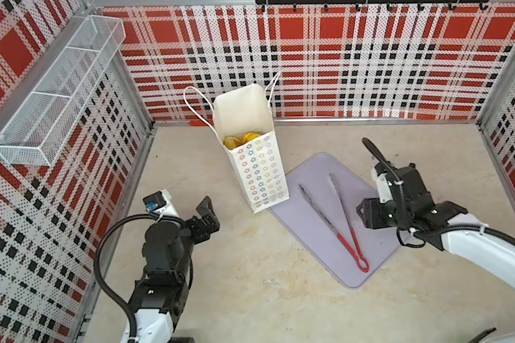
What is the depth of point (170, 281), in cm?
63.0
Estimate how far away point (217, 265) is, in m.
0.92
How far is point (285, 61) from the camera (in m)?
1.10
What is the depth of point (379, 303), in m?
0.86
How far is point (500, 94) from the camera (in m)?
1.14
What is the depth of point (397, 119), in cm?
128.9
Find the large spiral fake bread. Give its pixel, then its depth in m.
(232, 142), 0.975 m
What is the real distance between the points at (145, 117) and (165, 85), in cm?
14.7
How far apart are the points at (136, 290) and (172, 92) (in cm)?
73.4
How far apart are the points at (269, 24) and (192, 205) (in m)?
0.56
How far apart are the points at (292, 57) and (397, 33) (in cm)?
31.8
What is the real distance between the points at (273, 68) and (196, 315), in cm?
73.5
